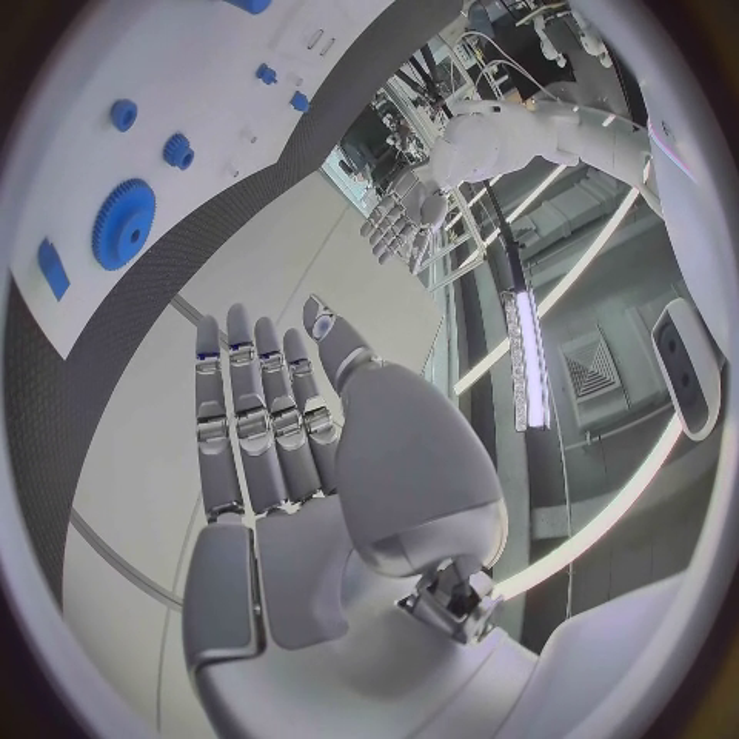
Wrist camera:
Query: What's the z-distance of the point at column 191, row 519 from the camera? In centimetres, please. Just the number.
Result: 80.8
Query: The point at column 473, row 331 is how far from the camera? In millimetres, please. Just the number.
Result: 2778
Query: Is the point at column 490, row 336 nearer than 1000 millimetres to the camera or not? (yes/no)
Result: No
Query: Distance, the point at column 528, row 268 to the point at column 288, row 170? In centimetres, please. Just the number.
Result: 397.9
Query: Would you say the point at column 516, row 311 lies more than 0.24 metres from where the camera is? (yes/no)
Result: Yes
